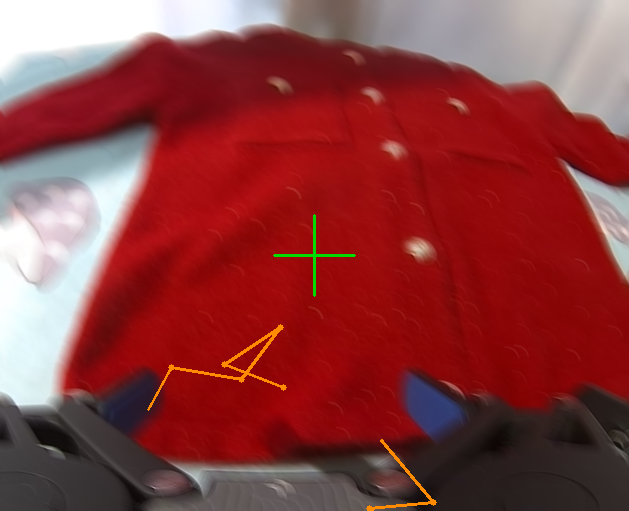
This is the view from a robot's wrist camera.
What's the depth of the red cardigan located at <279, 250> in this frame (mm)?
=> 266
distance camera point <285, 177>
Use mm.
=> 311
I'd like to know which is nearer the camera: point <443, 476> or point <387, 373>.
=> point <443, 476>
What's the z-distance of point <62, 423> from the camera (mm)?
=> 70
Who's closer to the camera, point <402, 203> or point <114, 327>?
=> point <114, 327>
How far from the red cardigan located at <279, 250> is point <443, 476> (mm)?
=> 214
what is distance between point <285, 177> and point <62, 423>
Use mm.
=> 265
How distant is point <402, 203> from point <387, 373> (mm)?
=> 145
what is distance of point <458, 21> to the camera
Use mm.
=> 512
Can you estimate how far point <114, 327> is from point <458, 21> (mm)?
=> 641
